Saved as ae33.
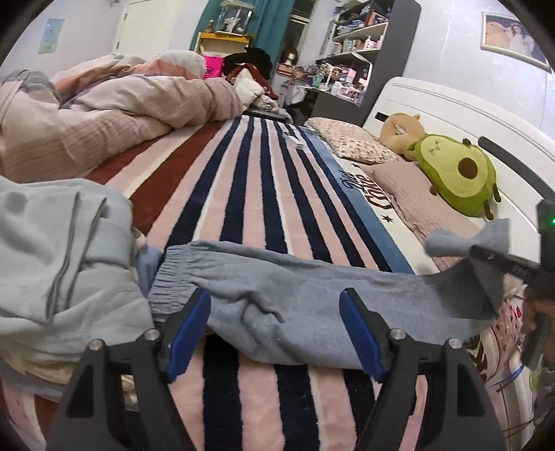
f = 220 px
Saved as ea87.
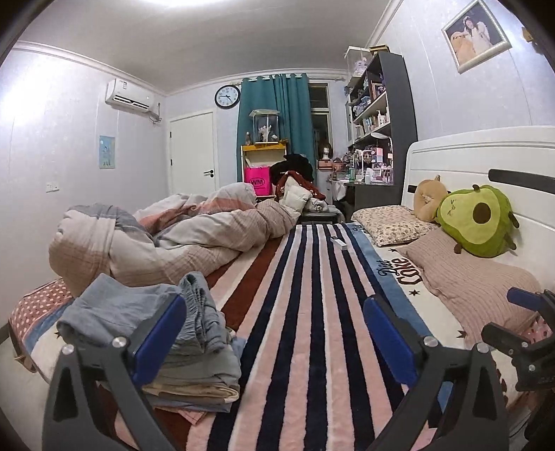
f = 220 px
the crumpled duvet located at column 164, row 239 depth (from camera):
71 centimetres.
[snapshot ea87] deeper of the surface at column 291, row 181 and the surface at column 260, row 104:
The surface at column 260, row 104.
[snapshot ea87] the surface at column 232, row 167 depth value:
319 centimetres.
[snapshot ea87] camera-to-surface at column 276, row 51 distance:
221 centimetres.
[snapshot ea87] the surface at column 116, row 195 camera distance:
215 centimetres.
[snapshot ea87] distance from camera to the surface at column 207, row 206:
91 centimetres.
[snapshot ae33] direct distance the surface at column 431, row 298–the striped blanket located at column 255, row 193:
39 centimetres.
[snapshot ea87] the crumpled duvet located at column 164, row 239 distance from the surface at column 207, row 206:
27 centimetres.
